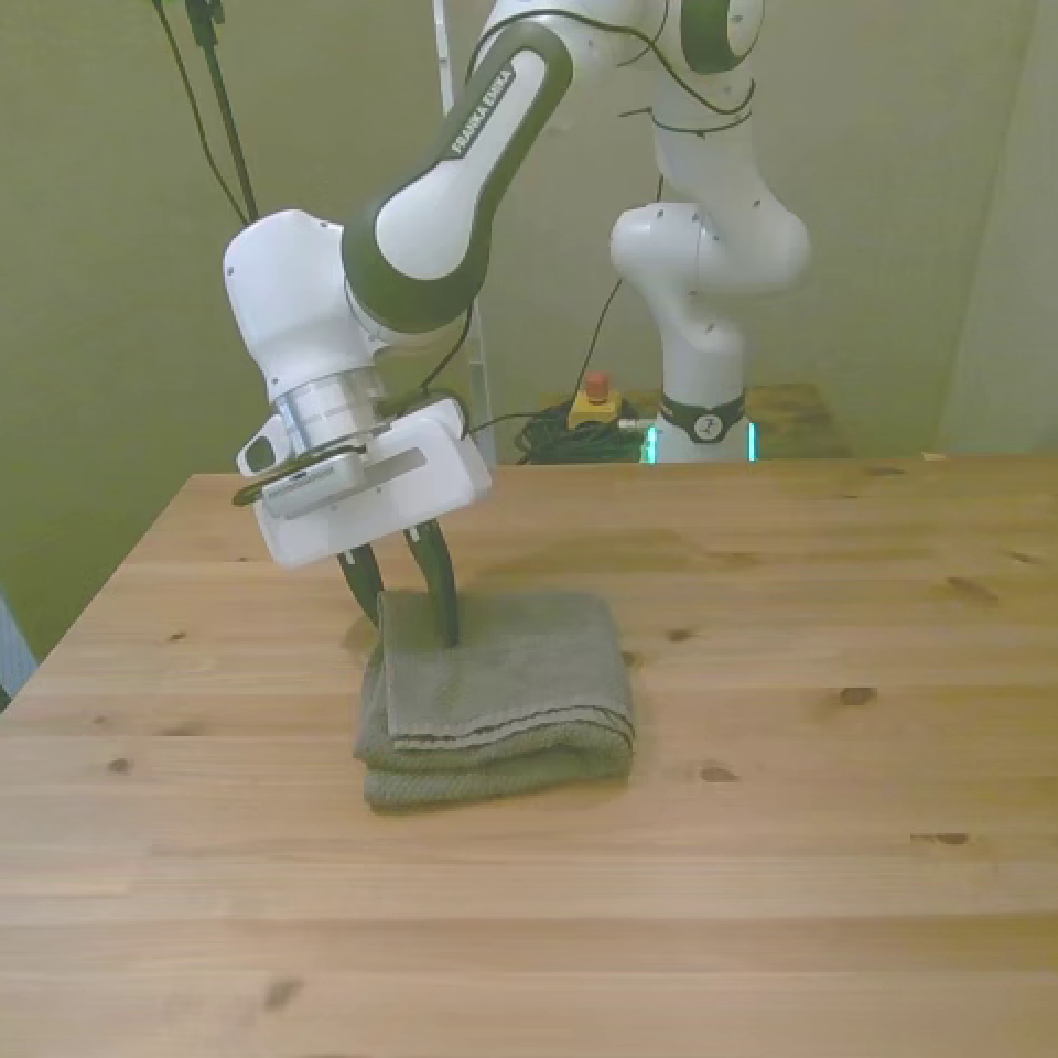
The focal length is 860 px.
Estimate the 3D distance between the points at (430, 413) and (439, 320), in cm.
7.3
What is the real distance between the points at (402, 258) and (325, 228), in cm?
13.2
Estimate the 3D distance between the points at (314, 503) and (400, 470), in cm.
8.6
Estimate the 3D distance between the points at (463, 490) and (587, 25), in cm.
38.4
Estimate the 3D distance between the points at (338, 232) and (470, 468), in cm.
21.3
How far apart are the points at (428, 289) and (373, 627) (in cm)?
27.7
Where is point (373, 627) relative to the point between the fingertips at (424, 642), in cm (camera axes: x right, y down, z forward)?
-4.1, -1.2, 0.0
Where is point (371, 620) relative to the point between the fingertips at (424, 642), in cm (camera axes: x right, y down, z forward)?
-4.3, -1.8, 0.0
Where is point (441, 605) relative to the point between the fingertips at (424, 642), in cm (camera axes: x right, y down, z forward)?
1.8, -3.3, -2.7
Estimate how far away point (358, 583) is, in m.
0.70
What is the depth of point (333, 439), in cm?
63.9
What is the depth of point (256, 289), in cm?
62.8
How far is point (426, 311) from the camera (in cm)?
58.8
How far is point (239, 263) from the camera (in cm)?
63.0
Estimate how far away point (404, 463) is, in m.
0.65
